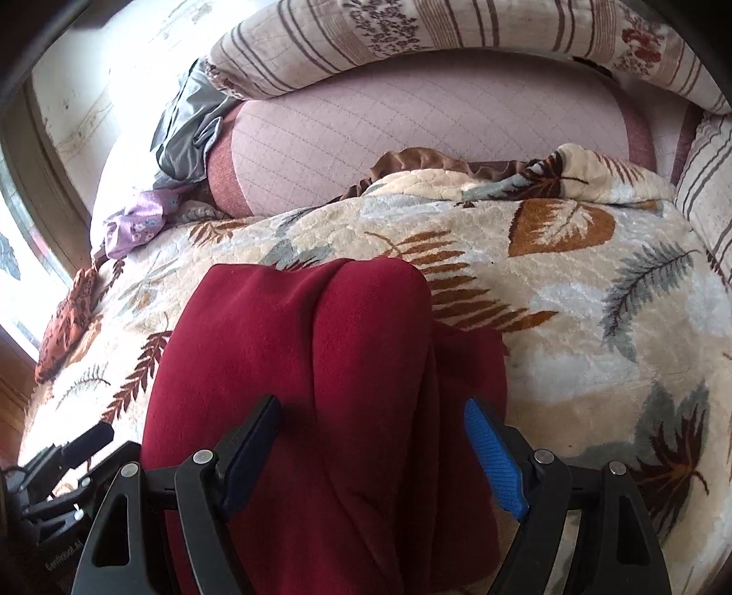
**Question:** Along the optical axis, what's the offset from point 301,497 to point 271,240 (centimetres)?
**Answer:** 23.9 cm

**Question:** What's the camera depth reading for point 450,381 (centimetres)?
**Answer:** 14.3 cm

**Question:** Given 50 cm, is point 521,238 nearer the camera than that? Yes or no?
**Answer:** yes

